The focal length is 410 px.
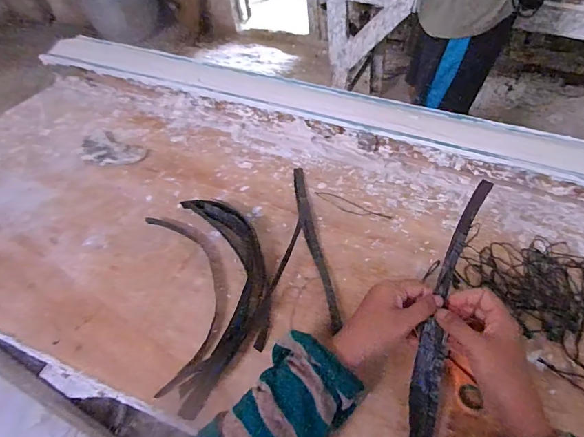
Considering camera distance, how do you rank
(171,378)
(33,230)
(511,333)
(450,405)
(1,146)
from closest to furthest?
(511,333) < (450,405) < (171,378) < (33,230) < (1,146)

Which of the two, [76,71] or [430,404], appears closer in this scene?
[430,404]

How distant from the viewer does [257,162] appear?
711 millimetres

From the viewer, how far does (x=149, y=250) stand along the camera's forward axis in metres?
0.61

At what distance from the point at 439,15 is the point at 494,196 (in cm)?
62.3

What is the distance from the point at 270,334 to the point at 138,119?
1.764ft

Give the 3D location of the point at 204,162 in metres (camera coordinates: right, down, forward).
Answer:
(-0.149, -0.100, 0.730)

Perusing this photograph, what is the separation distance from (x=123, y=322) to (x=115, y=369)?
0.202 ft

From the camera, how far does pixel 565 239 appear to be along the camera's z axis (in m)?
0.55

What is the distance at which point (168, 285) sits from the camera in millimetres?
572

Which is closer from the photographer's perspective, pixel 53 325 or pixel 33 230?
pixel 53 325

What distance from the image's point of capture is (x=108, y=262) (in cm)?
60.9

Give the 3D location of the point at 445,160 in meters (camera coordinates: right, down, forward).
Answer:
(0.253, -0.096, 0.639)

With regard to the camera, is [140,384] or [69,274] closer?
[140,384]

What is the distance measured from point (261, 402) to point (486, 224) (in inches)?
15.83

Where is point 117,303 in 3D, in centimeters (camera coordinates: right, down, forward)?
(-22.0, 10.8, 56.2)

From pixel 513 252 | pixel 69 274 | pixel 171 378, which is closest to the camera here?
pixel 171 378

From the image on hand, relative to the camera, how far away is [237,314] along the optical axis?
19.81 inches

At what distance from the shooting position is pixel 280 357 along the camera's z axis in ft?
1.46

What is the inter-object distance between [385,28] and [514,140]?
0.99 meters

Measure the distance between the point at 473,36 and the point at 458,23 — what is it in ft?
0.17

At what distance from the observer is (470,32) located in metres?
0.95

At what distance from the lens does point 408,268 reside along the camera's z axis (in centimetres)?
53.9
